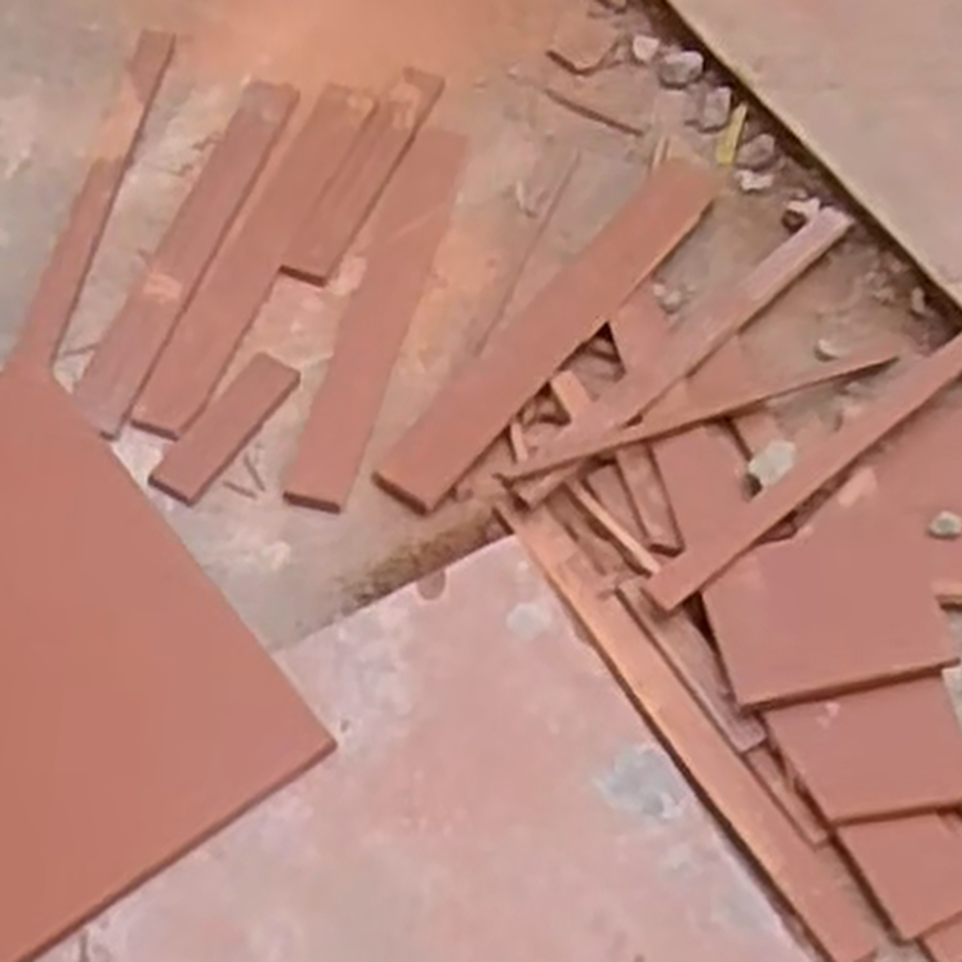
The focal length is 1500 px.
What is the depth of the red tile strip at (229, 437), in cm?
145.2
